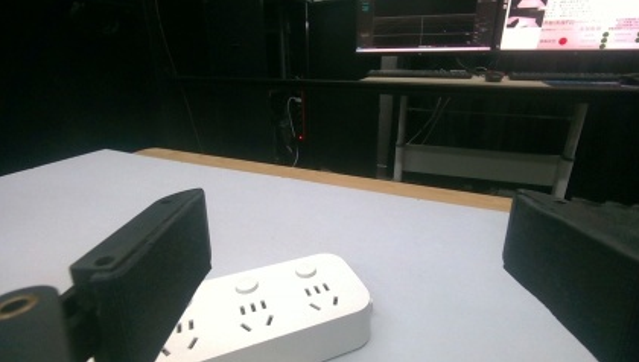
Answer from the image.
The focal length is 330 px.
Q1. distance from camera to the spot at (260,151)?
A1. ~1776 millimetres

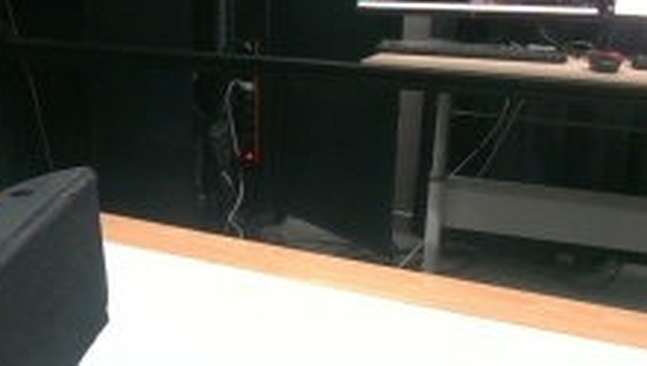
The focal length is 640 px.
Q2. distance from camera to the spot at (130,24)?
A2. ~1765 millimetres

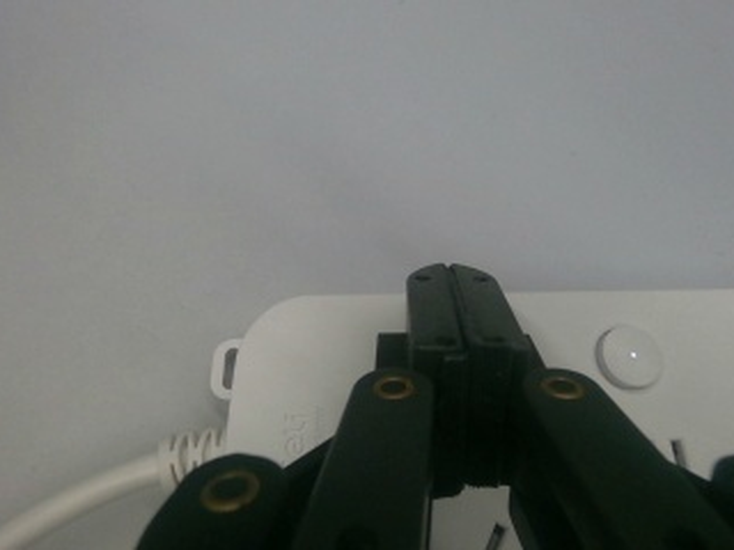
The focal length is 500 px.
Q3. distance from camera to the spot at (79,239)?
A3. ~180 millimetres

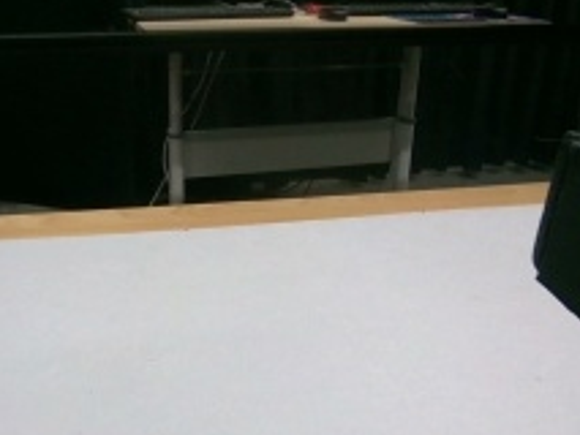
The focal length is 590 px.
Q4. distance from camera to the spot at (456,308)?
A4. ~390 millimetres

